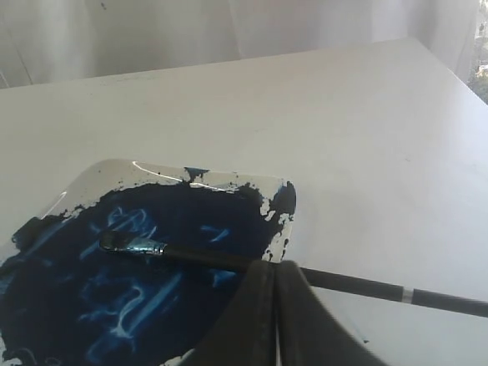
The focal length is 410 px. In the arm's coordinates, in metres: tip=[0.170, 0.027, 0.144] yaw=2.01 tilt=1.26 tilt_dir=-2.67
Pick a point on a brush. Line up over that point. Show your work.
Brush: pixel (350, 285)
Where the gripper would land: below the image
Gap right in the image: about 0.049 m
Gap up in the image: about 0.119 m
Image right, in the arm's axes = (cos(yaw), sin(yaw)) = (cos(2.01), sin(2.01)) = (-0.425, 0.905)
Image up, in the arm's axes = (-sin(yaw), cos(yaw)) = (-0.905, -0.425)
Move = gap right * image right + gap up * image up = 0.049 * (-0.425, 0.905) + 0.119 * (-0.905, -0.425) = (-0.129, -0.006) m
Goal = tip + move = (0.170, 0.027) + (-0.129, -0.006) = (0.041, 0.021) m
Length of the move = sqrt((-0.129)^2 + (-0.006)^2) = 0.129 m
Lined up before the move (within 0.02 m)? 0.129 >= 0.02, so no
